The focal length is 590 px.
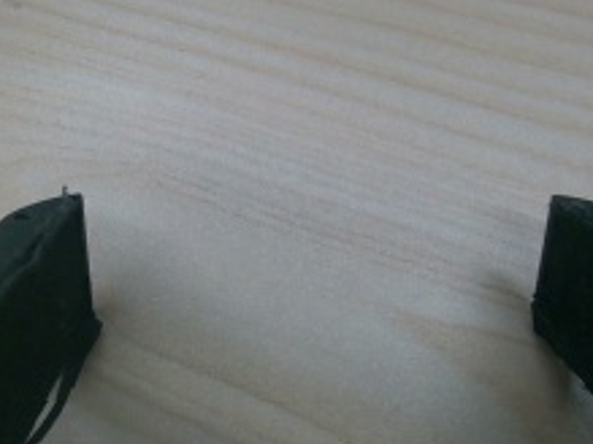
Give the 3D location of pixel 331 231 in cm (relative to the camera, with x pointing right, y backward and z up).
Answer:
(0.6, -11.2, -0.2)

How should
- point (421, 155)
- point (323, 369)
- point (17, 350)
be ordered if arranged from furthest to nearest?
1. point (421, 155)
2. point (323, 369)
3. point (17, 350)

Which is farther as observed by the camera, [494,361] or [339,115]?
[339,115]

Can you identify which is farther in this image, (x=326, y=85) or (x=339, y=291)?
(x=326, y=85)

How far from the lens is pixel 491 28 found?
13.7 centimetres

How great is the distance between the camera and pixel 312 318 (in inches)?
4.11

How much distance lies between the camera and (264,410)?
9.7 centimetres

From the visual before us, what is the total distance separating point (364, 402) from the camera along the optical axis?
0.323 ft

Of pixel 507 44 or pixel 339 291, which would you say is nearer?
pixel 339 291

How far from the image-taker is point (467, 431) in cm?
9.7

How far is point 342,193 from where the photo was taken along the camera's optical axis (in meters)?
0.116

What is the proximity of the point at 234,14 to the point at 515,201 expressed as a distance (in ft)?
0.246

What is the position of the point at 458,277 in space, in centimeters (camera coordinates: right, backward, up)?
(2.9, -10.9, -1.0)

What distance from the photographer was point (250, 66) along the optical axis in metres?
0.129

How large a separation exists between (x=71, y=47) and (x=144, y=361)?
74 millimetres

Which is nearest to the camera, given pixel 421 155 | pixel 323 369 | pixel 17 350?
pixel 17 350

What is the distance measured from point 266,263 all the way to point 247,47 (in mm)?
53

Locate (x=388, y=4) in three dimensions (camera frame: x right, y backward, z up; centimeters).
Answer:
(2.2, -13.9, 5.2)

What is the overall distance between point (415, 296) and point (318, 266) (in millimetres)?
18

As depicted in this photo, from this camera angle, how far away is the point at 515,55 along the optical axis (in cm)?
13.4

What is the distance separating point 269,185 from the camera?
0.116m
